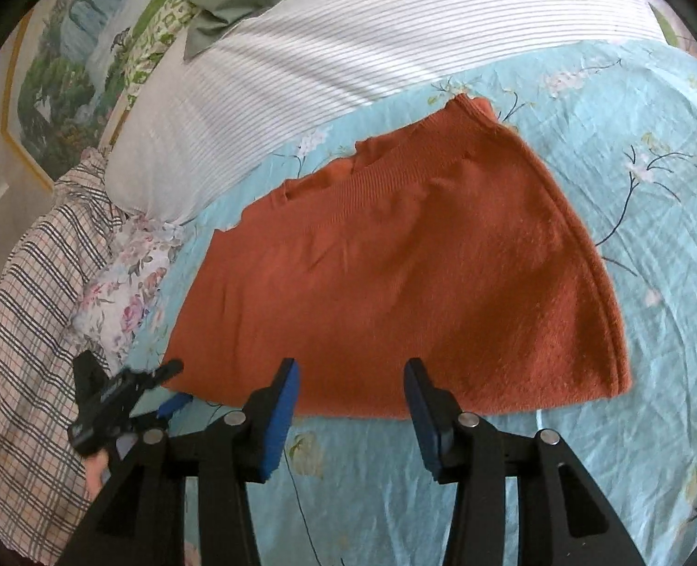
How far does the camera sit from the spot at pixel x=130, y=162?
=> around 51.6 cm
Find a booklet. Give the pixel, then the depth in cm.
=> no booklet in this image
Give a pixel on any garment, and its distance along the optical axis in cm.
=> x=391, y=283, 19.5 cm
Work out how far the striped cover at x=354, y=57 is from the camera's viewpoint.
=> around 34.7 cm
